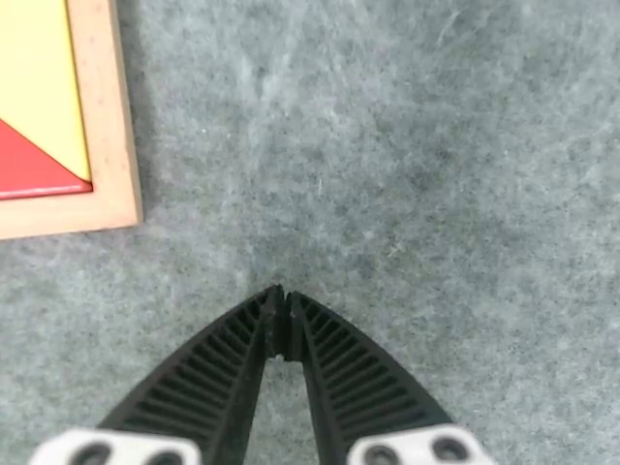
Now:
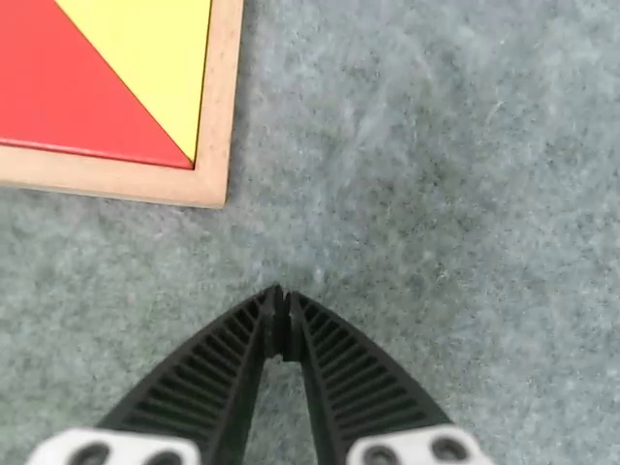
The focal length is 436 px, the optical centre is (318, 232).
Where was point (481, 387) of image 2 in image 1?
[460, 364]
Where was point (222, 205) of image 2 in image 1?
[136, 222]
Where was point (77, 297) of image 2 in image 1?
out of view
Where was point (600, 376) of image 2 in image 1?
[602, 333]
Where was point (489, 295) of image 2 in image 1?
[464, 266]
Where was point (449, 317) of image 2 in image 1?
[417, 297]
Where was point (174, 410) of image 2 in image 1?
on the gripper
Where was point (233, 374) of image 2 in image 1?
on the gripper
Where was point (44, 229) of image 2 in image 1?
out of view
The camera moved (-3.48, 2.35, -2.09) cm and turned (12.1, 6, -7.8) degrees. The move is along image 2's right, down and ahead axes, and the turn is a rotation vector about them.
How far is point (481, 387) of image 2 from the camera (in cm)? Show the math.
In image 1: (460, 364)
Lens distortion: small
Without the rotation = (460, 364) rotated by (-12.1, -6, 7.8) degrees = (395, 484)
Shift in y = 484 - 387 = 97 px
Pixels from centre = 484 - 232 = 252 px
Depth = (focal length * move down - pixels from centre * move ahead) / shift = (436 * 2.35 - 252 * (-2.09)) / 97 = (1024.6 - (-526.68)) / 97 = 1551.28 / 97 = 16.0 cm
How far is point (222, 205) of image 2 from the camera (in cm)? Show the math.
In image 1: (136, 222)
Lens distortion: small
Without the rotation = (136, 222) rotated by (-12.1, -6, 7.8) degrees = (74, 287)
Shift in x = 74 - 222 = -148 px
Pixels from centre = 74 - 318 = -244 px
Depth = (focal length * move right - pixels from centre * move ahead) / shift = (436 * (-3.48) - (-244) * (-2.09)) / (-148) = (-1517.28 - 509.96) / (-148) = -2027.24 / (-148) = 13.7 cm
